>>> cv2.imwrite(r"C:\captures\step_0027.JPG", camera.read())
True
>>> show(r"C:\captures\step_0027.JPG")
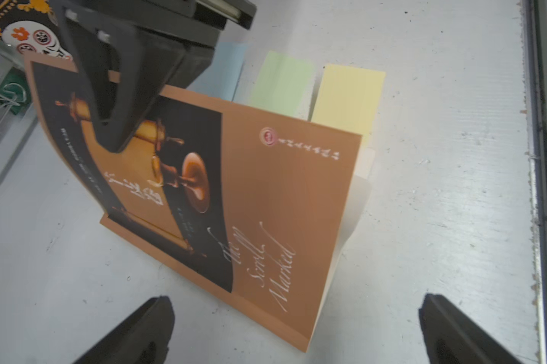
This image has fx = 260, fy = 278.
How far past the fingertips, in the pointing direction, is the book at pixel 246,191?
Roughly 4.0 centimetres ahead of the tips.

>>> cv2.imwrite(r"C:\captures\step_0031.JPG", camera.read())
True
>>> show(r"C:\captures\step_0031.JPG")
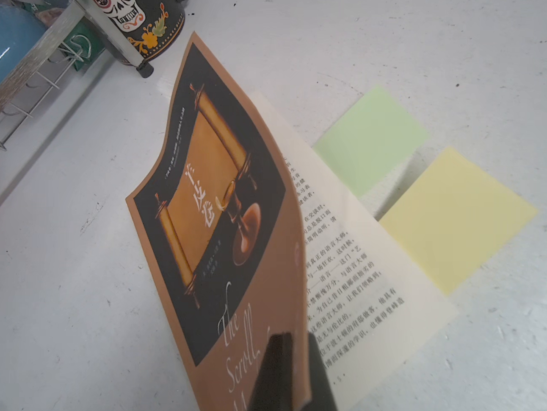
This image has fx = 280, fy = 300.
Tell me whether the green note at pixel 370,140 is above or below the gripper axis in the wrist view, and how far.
Moving 1.6 centimetres up aligns it.

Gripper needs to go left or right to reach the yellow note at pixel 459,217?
Right for the yellow note at pixel 459,217.

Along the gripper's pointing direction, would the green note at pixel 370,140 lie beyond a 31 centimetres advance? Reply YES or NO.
NO

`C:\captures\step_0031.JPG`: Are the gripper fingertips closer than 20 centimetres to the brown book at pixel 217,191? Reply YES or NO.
YES

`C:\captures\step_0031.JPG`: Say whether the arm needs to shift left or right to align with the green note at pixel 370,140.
The green note at pixel 370,140? right.

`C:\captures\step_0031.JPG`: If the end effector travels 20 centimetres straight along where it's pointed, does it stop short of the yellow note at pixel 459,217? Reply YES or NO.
NO

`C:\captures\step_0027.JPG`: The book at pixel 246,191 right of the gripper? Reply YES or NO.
NO

